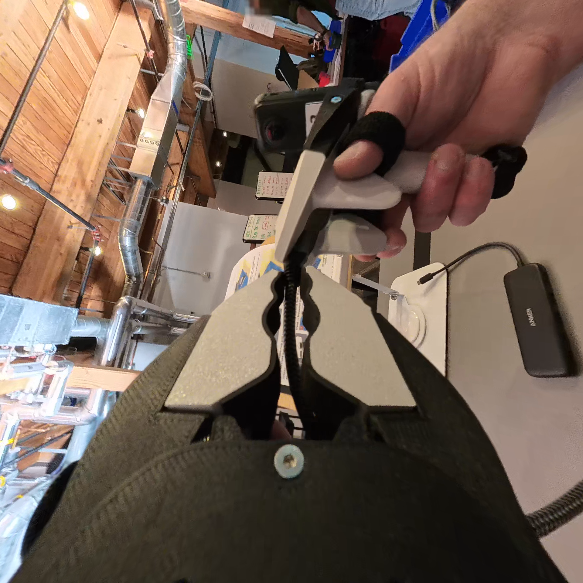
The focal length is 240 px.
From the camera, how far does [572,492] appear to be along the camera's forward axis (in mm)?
183

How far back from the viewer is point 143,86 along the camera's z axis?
3942 mm

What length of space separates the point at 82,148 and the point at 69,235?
1051 millimetres

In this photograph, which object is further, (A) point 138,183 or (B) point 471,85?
(A) point 138,183

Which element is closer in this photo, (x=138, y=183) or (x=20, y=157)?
(x=20, y=157)

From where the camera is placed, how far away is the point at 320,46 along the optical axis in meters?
2.732

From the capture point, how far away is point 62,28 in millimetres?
2452

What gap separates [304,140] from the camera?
22.3 centimetres

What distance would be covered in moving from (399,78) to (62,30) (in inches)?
163.46

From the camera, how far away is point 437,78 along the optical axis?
0.454 feet

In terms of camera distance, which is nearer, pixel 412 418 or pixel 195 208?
pixel 412 418

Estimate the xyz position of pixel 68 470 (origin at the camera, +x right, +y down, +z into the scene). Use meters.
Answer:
(-1.181, 0.948, 1.295)

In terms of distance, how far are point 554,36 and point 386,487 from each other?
23.1 cm

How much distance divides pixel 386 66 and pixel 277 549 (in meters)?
3.789

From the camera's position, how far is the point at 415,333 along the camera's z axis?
0.444m

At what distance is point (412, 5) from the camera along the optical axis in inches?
74.79

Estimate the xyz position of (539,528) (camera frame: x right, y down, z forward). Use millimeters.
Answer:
(170, 163, 168)

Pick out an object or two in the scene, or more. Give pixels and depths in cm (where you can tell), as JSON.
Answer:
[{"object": "small plug", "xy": [424, 281], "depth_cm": 42.9}, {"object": "grey table", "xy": [504, 441], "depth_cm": 27.9}, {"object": "black hub", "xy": [536, 318], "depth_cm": 25.9}, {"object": "black braided USB cable", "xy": [291, 331]}]
